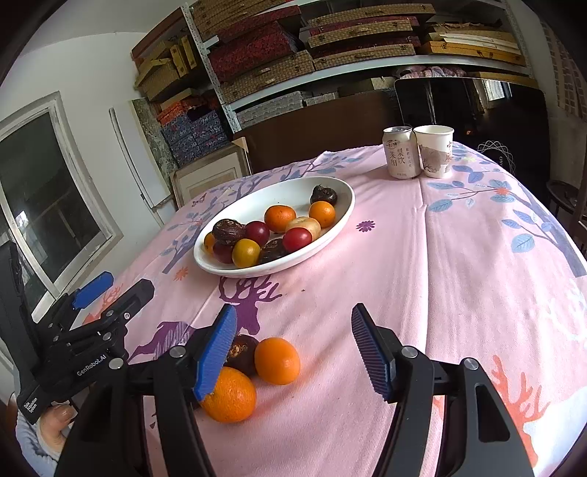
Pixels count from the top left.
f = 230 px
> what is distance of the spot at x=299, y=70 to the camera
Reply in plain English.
The depth of the spot at x=299, y=70 is 881 millimetres.
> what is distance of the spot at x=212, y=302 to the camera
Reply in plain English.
The depth of the spot at x=212, y=302 is 270 millimetres.
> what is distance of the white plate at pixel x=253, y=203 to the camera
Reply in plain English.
The depth of the white plate at pixel x=253, y=203 is 435 millimetres.
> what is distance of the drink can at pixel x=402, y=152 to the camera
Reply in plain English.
The depth of the drink can at pixel x=402, y=152 is 330 millimetres.
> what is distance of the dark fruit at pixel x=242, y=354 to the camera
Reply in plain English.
The depth of the dark fruit at pixel x=242, y=354 is 174 millimetres.
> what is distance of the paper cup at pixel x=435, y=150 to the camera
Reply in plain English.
The depth of the paper cup at pixel x=435, y=150 is 292 millimetres.
